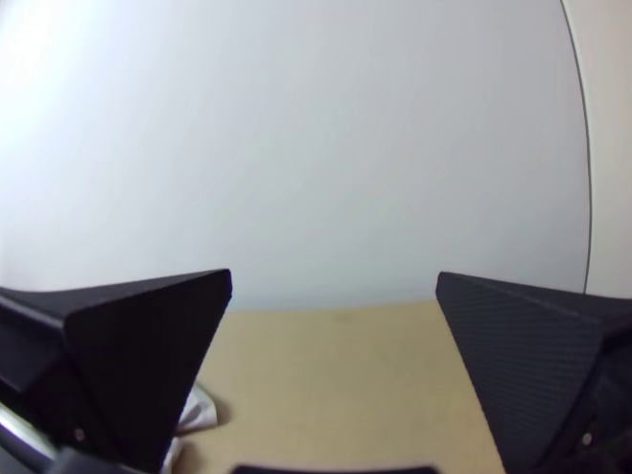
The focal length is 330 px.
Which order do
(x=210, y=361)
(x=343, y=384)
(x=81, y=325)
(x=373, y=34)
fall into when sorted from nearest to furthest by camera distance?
(x=81, y=325) → (x=343, y=384) → (x=210, y=361) → (x=373, y=34)

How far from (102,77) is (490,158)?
87.1cm

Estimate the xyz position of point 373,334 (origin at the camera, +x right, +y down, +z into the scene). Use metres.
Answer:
(0.087, 0.153, 0.492)

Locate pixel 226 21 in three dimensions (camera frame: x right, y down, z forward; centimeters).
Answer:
(-18.6, -42.1, 53.7)

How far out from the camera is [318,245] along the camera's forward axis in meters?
0.616

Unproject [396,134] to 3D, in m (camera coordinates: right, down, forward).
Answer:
(0.145, -0.182, 0.561)

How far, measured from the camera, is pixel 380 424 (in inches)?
11.93

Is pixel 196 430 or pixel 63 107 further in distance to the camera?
pixel 63 107

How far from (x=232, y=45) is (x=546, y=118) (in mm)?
655

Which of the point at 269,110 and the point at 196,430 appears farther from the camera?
the point at 269,110

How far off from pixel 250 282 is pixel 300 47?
18.25 inches

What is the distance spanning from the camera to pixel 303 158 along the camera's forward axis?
585mm

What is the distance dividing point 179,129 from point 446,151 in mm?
519

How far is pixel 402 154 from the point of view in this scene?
0.567m

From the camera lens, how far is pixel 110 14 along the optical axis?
550mm

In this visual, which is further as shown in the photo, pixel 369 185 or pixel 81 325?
pixel 369 185

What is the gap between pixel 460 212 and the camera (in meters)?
0.580

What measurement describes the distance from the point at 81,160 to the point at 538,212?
3.396 feet

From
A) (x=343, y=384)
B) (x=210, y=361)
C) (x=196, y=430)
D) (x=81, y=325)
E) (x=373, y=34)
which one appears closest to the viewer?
(x=81, y=325)

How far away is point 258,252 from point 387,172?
287 millimetres

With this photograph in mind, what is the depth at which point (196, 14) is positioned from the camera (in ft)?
1.764

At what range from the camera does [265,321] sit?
22.78 inches

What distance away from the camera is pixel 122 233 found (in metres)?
0.655
